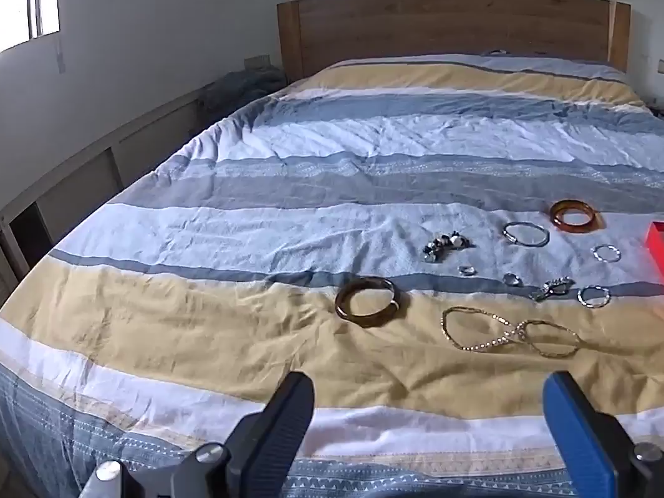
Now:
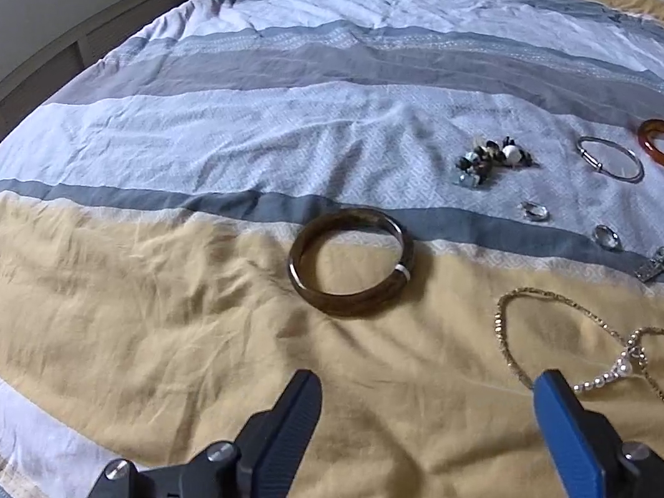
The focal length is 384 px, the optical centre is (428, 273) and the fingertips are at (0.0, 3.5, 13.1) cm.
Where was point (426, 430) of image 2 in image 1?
[407, 367]
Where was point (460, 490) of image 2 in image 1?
[426, 396]
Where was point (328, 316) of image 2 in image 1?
[358, 325]
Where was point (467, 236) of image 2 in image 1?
[428, 286]
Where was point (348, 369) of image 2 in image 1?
[369, 345]
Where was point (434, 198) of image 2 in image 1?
[410, 269]
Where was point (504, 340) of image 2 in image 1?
[445, 329]
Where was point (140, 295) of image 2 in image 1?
[247, 324]
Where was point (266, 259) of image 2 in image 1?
[322, 304]
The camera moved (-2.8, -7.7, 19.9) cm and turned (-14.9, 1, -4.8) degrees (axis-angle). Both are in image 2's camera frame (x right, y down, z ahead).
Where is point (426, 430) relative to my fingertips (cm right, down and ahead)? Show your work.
In image 1: (407, 367)
Lens distortion: small
Corrected for the turn = (407, 367) rotated by (14.9, -1, 4.8) degrees = (397, 263)
Shift in y = 263 - 430 = -167 px
Pixels from centre = 263 - 273 = -10 px
Depth = (focal length * move down - pixels from centre * move ahead) / shift = (384 * (-7.7) - (-10) * 19.9) / (-167) = (-2956.8 - (-199)) / (-167) = -2757.8 / (-167) = 16.5 cm
Right of the camera: about -0.1 cm
Down from the camera: about 7.2 cm
From the fingertips = (right, down, depth) - fingertips = (-0.1, 7.2, 16.5) - (0.0, 3.5, 13.1) = (-0.1, 3.7, 3.4) cm
Would closing now pinch that exact spot? no
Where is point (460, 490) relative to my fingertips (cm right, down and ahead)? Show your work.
In image 1: (426, 396)
Lens distortion: too large to triangulate
Estimated depth: about 14.9 cm
Right of the camera: about 1.4 cm
Down from the camera: about 9.5 cm
From the fingertips = (right, down, depth) - fingertips = (1.4, 9.5, 14.9) - (0.0, 3.5, 13.1) = (1.4, 6.0, 1.8) cm
Would closing now pinch that exact spot? no
